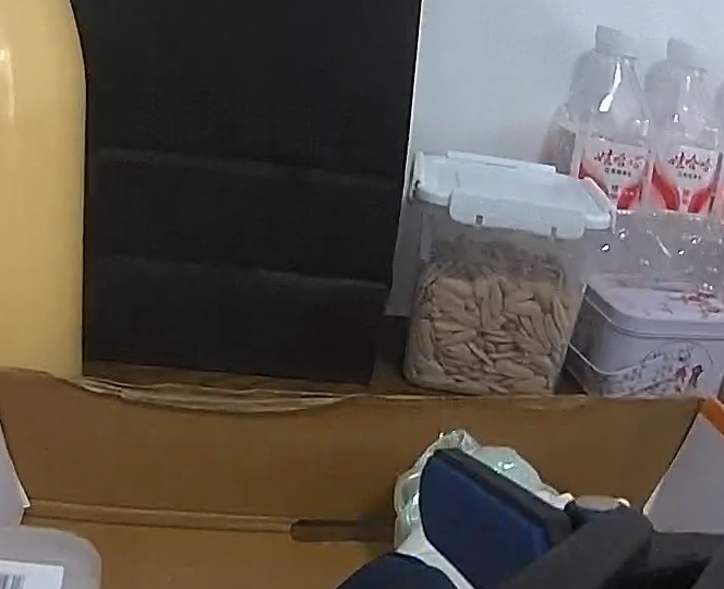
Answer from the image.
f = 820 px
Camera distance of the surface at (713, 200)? 57 cm
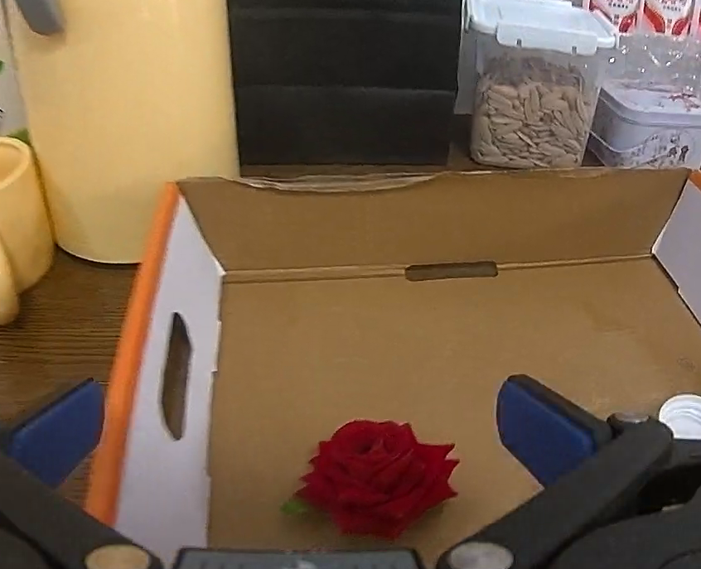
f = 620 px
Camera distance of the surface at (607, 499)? 8 cm
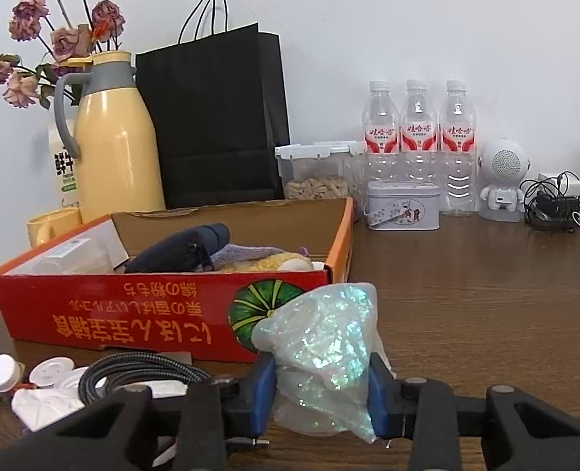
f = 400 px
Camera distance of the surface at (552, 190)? 54 cm
